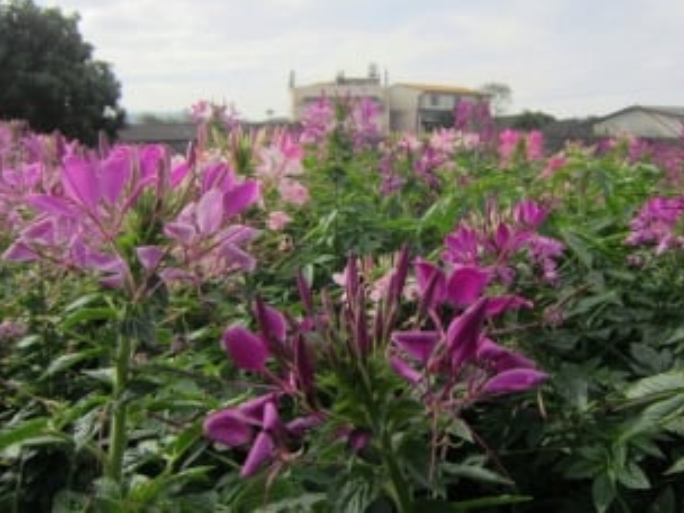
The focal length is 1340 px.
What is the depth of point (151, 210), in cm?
76.5
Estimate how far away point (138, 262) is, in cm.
75.9
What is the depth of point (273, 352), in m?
0.662
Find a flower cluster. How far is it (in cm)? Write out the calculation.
Location: (363, 354)
Edges: (205, 421), (525, 304)
Span in the image = sqrt((525 - 205)^2 + (421 - 304)^2) = 341 px
Actual span: about 16.9 cm
Distance from the camera = focal length * actual span / span in the image = 1340 * 16.9 / 341 = 66.4 cm
